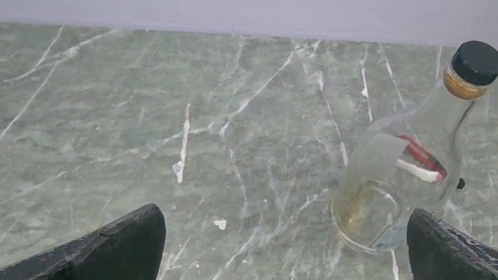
> Which is at less depth: the black cap or the bottle at (402, 171)?
Going with the black cap.
> open gripper how much for the black cap, in cm?
roughly 2.8 centimeters
> Based on this photo, what's the distance between the bottle at (402, 171) and the black cap at (476, 60), in cm?
Somewhere around 11.0 centimeters.
